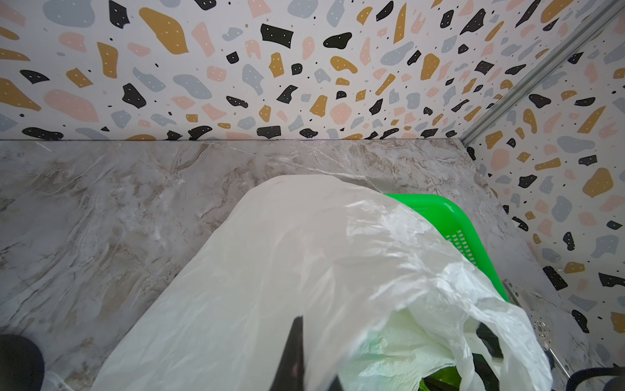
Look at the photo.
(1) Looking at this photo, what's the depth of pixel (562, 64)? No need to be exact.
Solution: 0.56 m
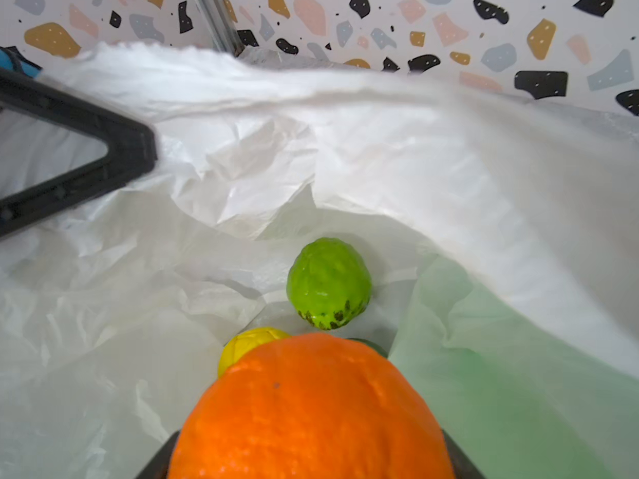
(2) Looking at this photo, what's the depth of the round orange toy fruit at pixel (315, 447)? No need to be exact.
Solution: 0.06 m
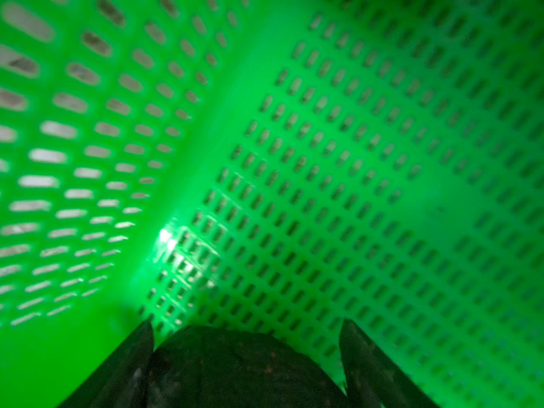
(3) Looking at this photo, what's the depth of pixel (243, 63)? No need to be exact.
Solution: 0.09 m
